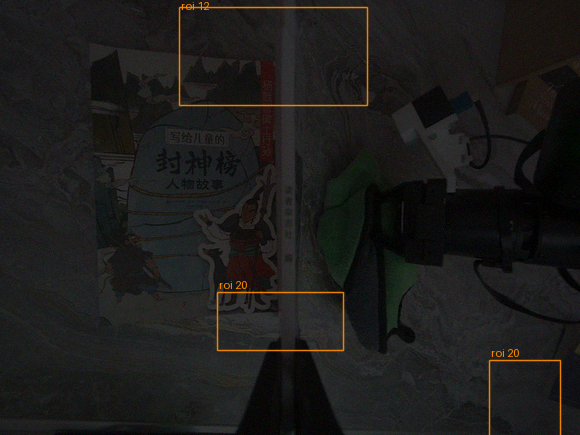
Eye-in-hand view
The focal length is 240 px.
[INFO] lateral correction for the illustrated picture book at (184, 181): left
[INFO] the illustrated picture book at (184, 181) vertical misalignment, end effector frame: 0.004 m up
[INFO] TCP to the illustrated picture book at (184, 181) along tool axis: 0.172 m
